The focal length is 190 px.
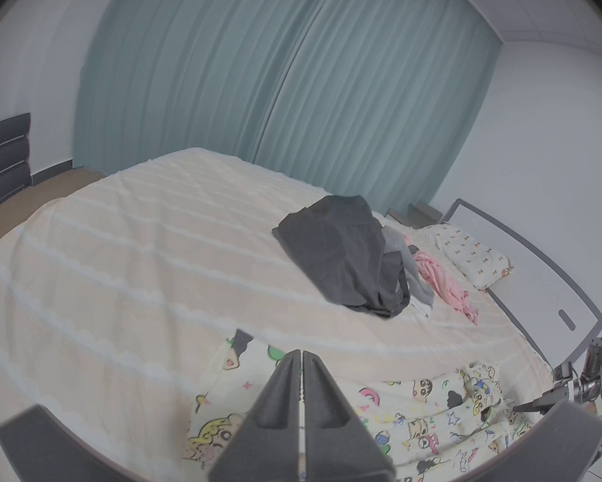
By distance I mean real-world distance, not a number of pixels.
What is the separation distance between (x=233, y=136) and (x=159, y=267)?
4.319 feet

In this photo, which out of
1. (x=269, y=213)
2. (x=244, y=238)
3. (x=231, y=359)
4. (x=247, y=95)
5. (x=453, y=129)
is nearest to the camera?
(x=231, y=359)

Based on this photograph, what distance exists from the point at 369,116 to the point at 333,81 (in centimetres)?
37.5

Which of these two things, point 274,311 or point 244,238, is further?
point 244,238

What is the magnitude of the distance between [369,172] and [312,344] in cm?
157.7

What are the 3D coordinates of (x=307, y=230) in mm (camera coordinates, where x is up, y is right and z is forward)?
(21, 12, 370)

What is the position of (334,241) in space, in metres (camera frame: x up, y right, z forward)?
(0.000, 0.060, 0.343)

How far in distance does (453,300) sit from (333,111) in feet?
4.485

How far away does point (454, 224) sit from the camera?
1378 millimetres

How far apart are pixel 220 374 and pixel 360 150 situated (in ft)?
5.279

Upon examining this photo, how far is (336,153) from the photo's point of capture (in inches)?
54.95

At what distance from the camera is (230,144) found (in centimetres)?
126.3

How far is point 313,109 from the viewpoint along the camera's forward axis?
1.207m

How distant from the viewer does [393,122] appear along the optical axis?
4.292 feet

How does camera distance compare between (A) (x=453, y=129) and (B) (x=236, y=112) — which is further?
(A) (x=453, y=129)

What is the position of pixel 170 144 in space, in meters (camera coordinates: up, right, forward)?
(0.740, -0.979, 1.184)

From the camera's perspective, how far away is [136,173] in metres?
0.435

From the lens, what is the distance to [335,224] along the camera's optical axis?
36.2 centimetres

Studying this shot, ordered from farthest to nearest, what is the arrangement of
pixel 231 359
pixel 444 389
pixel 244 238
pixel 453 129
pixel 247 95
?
1. pixel 453 129
2. pixel 247 95
3. pixel 244 238
4. pixel 444 389
5. pixel 231 359

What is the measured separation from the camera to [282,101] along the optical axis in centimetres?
114.8

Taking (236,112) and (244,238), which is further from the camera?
(236,112)

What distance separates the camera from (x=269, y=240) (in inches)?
15.74

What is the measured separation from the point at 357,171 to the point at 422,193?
31.42 inches
